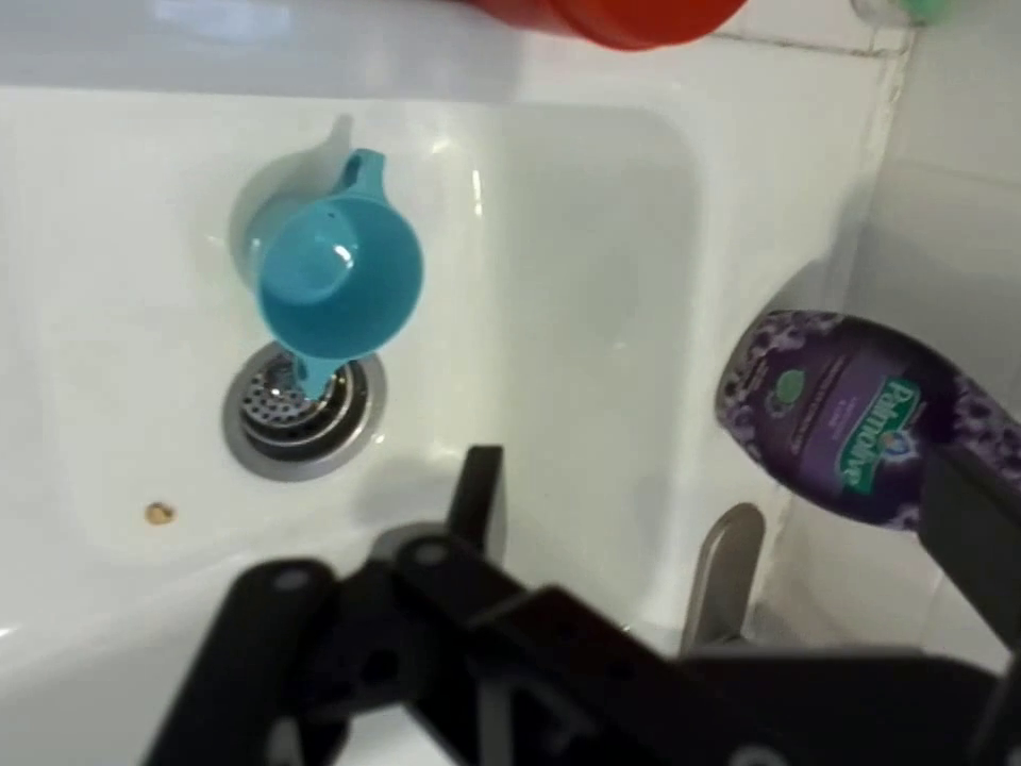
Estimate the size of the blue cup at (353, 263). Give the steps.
Actual size ≈ 9.7 cm
Endpoints: (262, 315), (413, 231)
Size in pixels = √((413 − 262)² + (315 − 231)²) = 173 px
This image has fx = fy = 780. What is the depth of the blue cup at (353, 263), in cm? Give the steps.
Distance = focal length × actual size ÷ size in pixels = 780 × 9.7 ÷ 173 = 43.7 cm
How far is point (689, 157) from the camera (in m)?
0.363
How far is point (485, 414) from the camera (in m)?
0.594
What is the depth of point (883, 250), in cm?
46.7
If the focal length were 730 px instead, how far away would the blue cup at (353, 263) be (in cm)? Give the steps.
Distance = focal length × actual size ÷ size in pixels = 730 × 9.7 ÷ 173 = 40.9 cm
